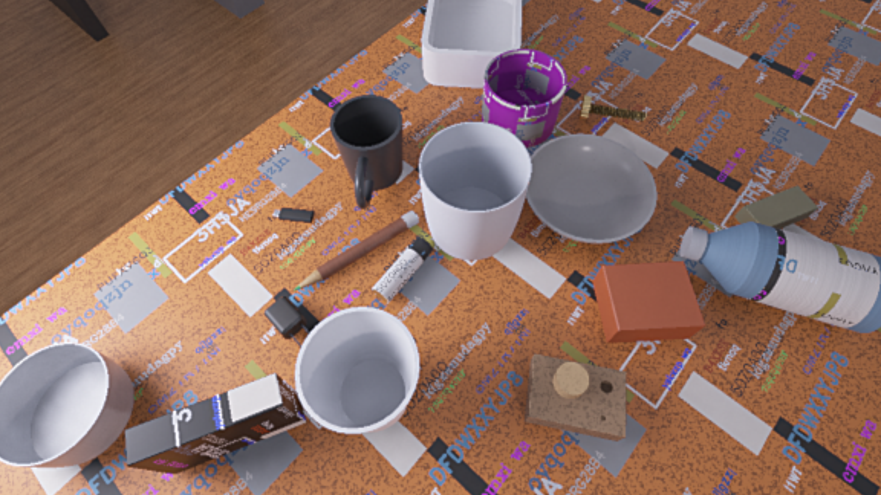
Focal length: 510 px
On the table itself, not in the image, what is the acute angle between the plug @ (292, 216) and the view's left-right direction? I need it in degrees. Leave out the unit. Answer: 7
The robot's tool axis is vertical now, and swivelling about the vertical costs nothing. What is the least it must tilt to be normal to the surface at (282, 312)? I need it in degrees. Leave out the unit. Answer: 1
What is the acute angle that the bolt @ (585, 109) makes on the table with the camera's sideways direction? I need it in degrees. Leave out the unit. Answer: 13
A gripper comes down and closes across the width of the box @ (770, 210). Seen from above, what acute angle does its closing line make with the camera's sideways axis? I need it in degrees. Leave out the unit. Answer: 70
